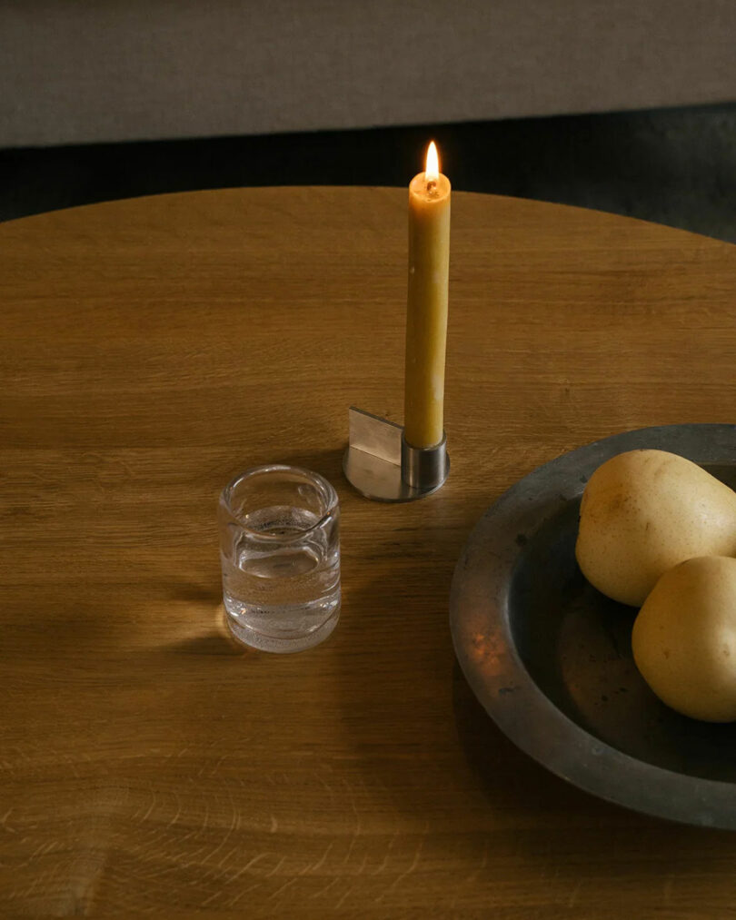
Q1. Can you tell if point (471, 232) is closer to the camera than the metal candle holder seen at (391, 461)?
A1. no

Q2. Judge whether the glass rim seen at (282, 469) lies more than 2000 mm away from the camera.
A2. no

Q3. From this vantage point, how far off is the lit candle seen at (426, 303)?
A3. 99.7 cm, roughly.

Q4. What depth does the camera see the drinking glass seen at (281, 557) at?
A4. Estimated at 98.2 cm.

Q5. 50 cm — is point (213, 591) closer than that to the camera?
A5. no

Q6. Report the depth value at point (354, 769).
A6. Approximately 90.3 cm.

